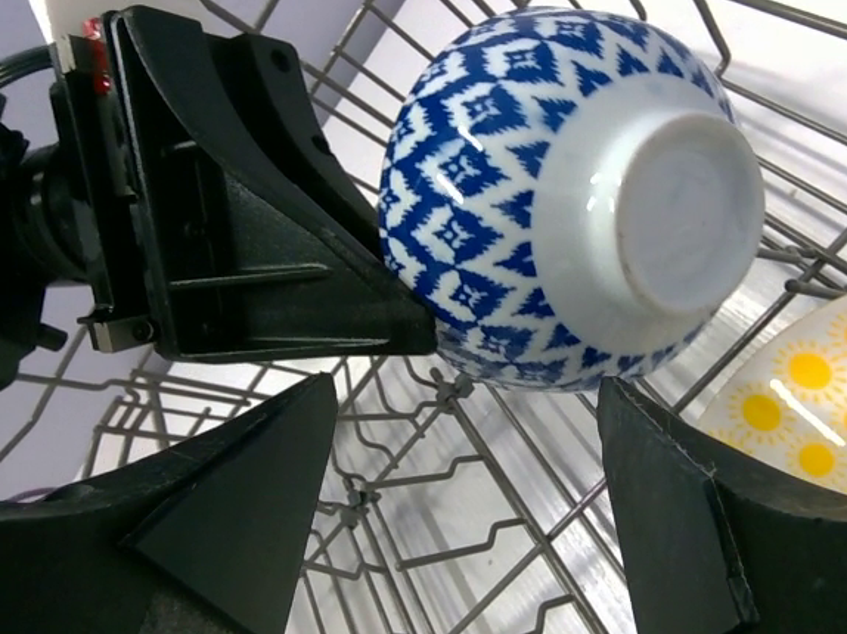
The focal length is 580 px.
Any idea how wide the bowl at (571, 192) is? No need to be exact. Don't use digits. ninety-two millimetres
